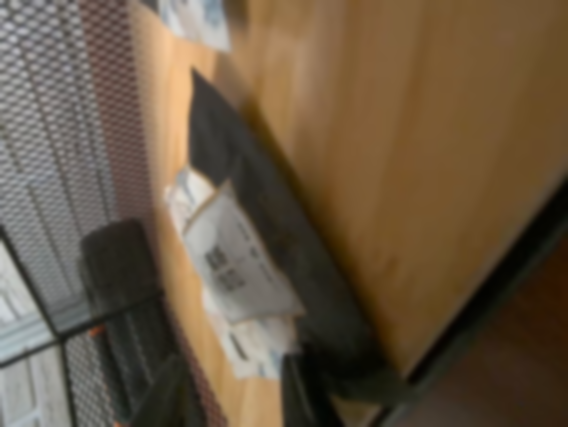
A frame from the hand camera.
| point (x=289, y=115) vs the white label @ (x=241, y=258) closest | point (x=289, y=115) |
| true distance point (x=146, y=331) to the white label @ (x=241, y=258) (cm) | 28.2 |
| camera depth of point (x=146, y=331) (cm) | 32.3 |
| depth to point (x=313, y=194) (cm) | 7.6 |
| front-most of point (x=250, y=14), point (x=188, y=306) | point (x=250, y=14) |
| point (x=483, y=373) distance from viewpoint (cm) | 6.9 |
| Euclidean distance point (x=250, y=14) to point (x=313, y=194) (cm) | 4.0 |
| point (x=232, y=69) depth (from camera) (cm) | 8.3 |
